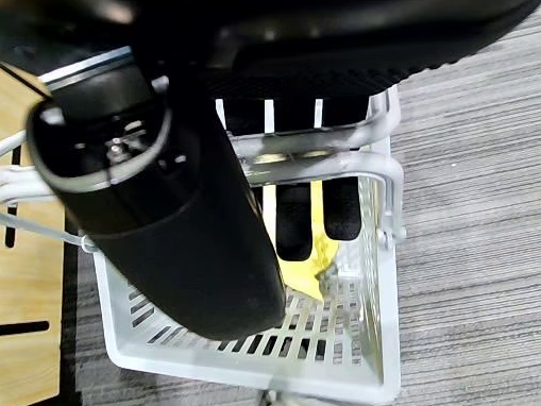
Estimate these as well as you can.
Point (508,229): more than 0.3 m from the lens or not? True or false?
True
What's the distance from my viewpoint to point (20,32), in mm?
48 mm
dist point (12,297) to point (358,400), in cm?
51.6 cm
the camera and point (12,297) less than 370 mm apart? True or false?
False
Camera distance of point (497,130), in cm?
61.7 cm
